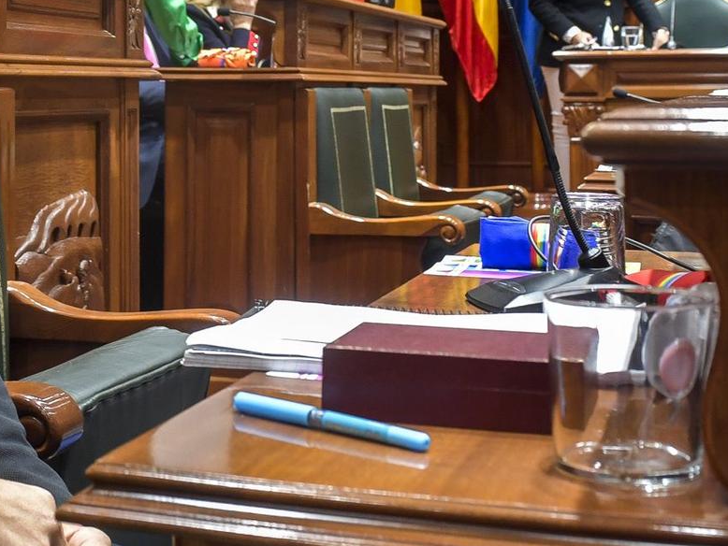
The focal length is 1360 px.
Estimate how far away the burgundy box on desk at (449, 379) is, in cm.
91.9
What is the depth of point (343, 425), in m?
0.889
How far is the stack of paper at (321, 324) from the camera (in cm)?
118.4
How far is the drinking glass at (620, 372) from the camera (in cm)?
78.8
